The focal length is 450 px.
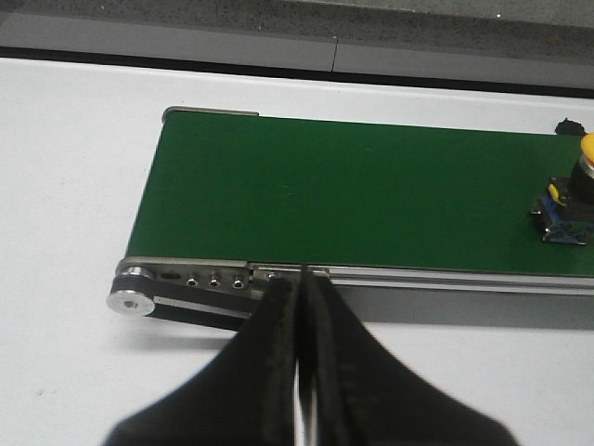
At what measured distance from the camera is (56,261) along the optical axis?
1.158 feet

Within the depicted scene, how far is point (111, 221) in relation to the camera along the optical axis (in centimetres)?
38.3

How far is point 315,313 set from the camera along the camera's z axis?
0.101m

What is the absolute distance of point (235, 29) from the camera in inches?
20.09

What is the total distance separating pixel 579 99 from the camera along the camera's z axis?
578 mm

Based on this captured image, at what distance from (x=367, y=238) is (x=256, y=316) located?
220mm

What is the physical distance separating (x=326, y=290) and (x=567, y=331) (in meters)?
0.323

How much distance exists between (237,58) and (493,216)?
34.9 cm

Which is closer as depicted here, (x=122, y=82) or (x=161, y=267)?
(x=161, y=267)

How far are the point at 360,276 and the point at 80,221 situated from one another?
0.239m

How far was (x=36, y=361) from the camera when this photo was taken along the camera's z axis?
11.90 inches

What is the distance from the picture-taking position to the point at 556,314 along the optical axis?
0.362m

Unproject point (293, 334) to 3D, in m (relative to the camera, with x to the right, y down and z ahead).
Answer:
(-0.001, 0.031, 0.106)

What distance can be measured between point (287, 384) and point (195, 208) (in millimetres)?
250

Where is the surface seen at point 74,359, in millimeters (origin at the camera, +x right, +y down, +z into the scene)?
(-149, 104, 306)

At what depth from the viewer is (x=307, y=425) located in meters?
0.106

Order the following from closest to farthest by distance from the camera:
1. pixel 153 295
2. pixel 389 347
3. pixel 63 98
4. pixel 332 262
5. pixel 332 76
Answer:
pixel 153 295
pixel 332 262
pixel 389 347
pixel 63 98
pixel 332 76

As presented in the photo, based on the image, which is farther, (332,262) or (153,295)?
(332,262)

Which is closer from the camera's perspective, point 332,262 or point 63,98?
point 332,262

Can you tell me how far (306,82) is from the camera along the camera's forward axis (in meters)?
0.551

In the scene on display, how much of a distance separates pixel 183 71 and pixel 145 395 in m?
0.376

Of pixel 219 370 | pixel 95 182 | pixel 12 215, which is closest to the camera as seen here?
pixel 219 370

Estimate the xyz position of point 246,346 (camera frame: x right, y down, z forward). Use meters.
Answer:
(-0.009, 0.026, 0.084)
